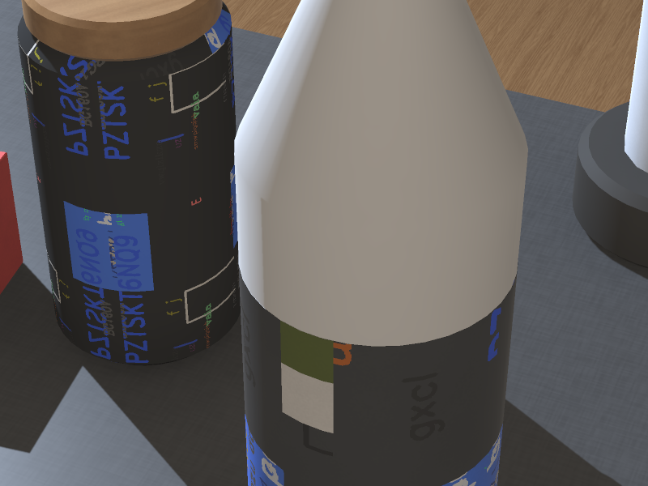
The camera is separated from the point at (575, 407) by 608 millimetres.
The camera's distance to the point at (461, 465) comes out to 448 millimetres.
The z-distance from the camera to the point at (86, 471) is 582 millimetres.
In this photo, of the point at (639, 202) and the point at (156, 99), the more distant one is the point at (639, 202).
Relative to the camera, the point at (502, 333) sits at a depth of 433 millimetres.
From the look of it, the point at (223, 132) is 578 millimetres from the camera.
